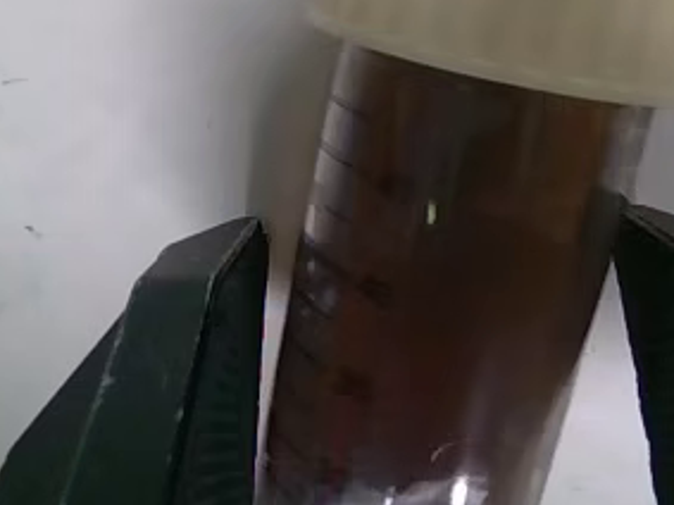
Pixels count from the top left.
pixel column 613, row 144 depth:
8 cm.
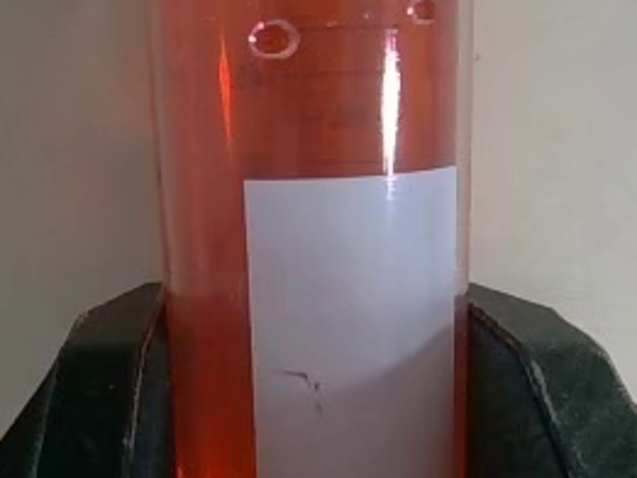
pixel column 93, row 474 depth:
7 cm.
